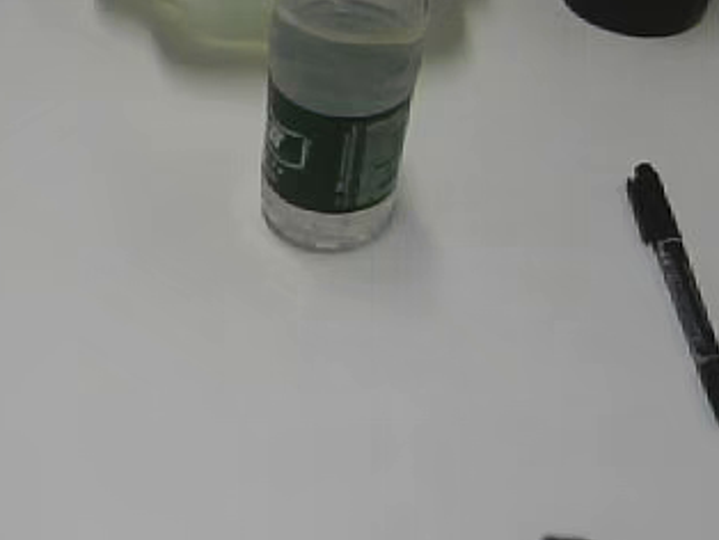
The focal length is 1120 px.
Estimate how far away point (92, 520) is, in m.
0.401
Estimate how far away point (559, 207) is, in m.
0.513
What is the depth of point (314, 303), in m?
0.471
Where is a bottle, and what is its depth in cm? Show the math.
Position in the image: (349, 24)
Endpoints: (274, 22), (419, 45)
Apparent span = sqrt((419 - 274)**2 + (45 - 22)**2) = 147 px
Physical span ~ 5.4 cm
Distance = focal length * physical span / apparent span = 1120 * 5.4 / 147 = 41.1 cm
